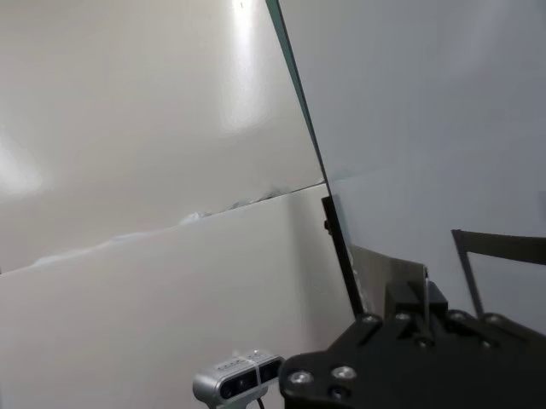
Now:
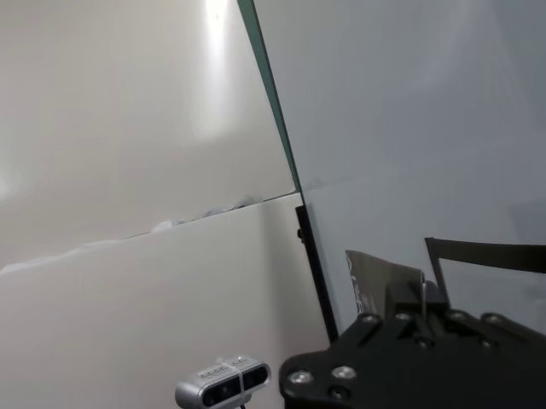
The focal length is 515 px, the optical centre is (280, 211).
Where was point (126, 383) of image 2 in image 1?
[157, 373]
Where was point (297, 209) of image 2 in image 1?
[323, 200]
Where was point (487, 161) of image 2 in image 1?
[514, 149]
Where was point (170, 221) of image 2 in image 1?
[196, 213]
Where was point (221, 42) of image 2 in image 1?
[247, 32]
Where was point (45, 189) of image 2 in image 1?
[77, 184]
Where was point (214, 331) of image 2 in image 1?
[242, 323]
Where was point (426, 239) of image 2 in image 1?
[452, 231]
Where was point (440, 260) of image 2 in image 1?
[468, 253]
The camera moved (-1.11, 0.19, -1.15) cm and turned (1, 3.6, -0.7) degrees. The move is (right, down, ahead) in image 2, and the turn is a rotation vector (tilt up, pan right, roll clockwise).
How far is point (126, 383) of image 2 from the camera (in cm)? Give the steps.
Match in image 1: (157, 373)
Lens distortion: small
With the camera's turn undone = (157, 373) rotated by (-1, -3.6, 0.7) degrees = (119, 384)
Parallax in x = 119 - 126 = -7 px, too small to triangulate
Depth by eye ≈ 103.1 cm
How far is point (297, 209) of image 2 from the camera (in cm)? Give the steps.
Match in image 1: (323, 200)
Lens distortion: small
With the camera's turn undone = (323, 200) rotated by (-1, -3.6, 0.7) degrees = (291, 209)
Parallax in x = 291 - 297 = -6 px, too small to triangulate
Depth by eye ≈ 89.8 cm
